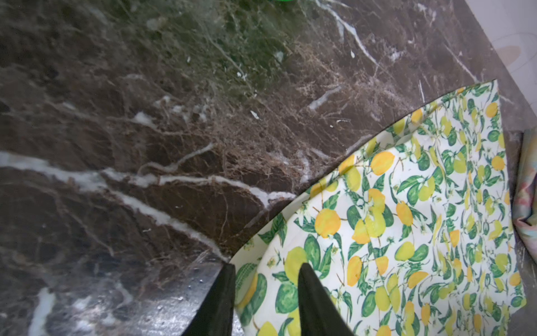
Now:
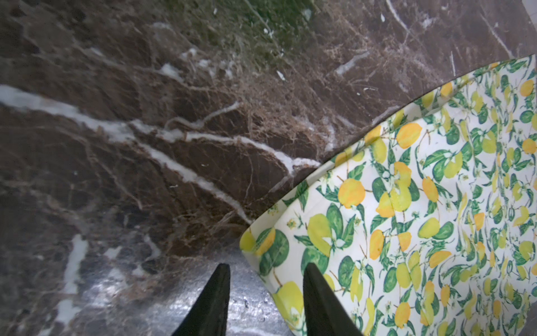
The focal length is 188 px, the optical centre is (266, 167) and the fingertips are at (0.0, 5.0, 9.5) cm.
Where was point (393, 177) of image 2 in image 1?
[367, 204]
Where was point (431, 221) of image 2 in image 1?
[406, 245]
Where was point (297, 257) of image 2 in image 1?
[273, 295]
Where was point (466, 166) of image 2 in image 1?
[439, 188]
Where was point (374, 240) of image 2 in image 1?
[351, 266]
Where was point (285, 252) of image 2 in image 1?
[263, 294]
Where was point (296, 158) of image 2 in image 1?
[271, 192]
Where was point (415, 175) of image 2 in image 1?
[389, 200]
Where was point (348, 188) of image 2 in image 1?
[324, 218]
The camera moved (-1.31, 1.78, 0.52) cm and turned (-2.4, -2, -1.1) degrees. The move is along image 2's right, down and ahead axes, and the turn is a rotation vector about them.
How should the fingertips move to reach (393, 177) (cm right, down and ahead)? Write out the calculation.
Match in image 1: (367, 204)
Lens distortion: small, but non-square pixels can throw off triangulation
Depth ≈ 16.2 cm
Right of the camera = (x - centre x) × depth / focal length = (393 - 266) × 16.2 / 188 = 10.9 cm
Down from the camera = (y - centre y) × depth / focal length = (177 - 167) × 16.2 / 188 = 0.9 cm
From the fingertips = (right, down, depth) - fingertips = (10.9, 0.9, 16.2) - (0.0, 5.0, 9.5) = (10.9, -4.1, 6.7) cm
Is that point where the fingertips would close? no
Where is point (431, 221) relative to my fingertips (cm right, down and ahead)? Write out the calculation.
Match in image 1: (406, 245)
Lens distortion: small, but non-square pixels can throw off triangulation
Depth ≈ 17.6 cm
Right of the camera ≈ 15.5 cm
Down from the camera ≈ 4.7 cm
From the fingertips = (right, down, depth) - fingertips = (15.5, 4.7, 17.6) - (0.0, 5.0, 9.5) = (15.5, -0.3, 8.1) cm
Is that point where the fingertips would close? no
